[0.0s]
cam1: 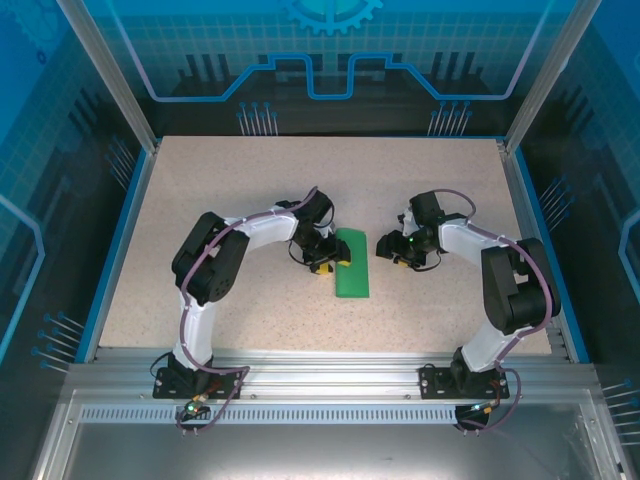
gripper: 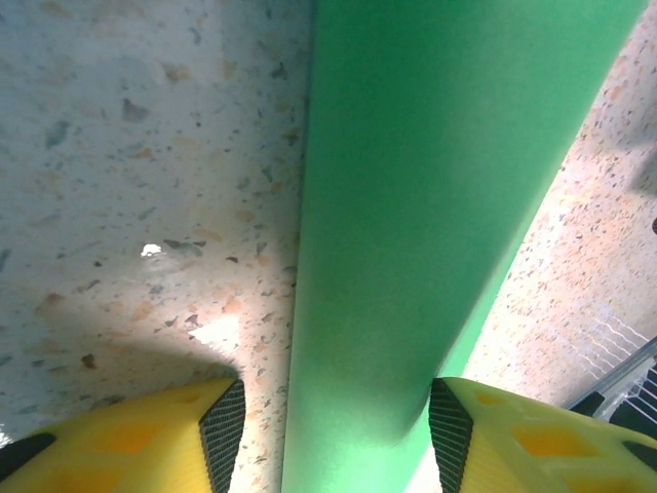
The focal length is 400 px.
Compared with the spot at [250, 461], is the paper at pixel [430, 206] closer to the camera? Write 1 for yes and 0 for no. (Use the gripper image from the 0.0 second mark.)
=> 1
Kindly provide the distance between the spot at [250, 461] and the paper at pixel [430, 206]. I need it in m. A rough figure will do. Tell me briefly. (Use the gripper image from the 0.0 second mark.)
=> Roughly 0.09 m.
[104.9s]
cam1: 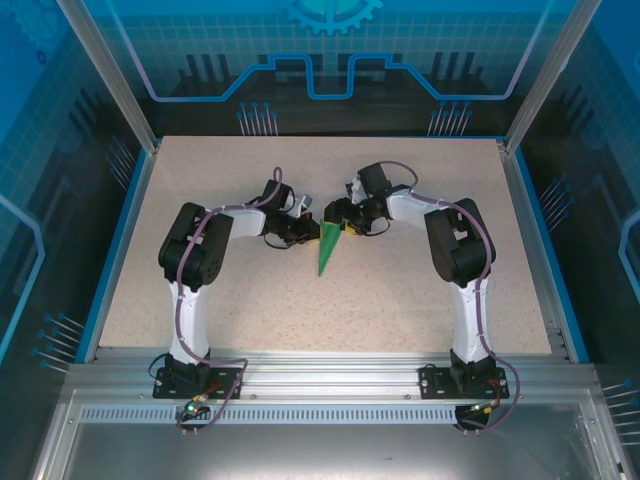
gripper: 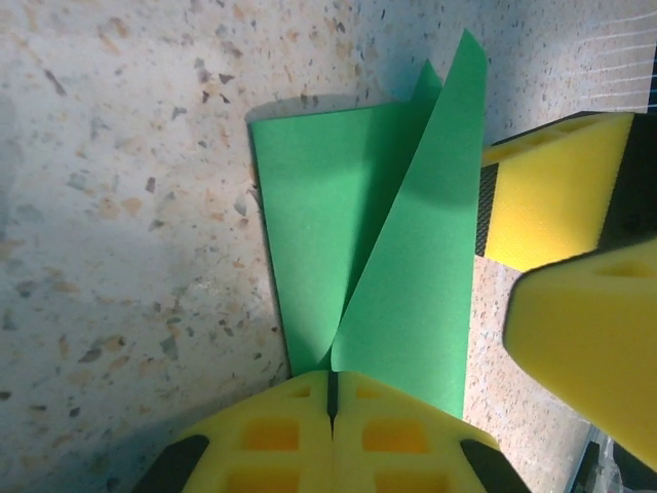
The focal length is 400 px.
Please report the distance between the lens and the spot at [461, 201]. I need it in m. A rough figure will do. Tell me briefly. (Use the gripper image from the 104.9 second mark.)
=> Around 0.10 m.
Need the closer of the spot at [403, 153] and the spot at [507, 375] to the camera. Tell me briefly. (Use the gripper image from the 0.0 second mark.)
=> The spot at [403, 153] is closest.
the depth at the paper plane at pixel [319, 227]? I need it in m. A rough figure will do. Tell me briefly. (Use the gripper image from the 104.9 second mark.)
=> About 0.08 m from the camera.
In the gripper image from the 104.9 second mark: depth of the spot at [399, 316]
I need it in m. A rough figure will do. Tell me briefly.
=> That's 0.10 m.
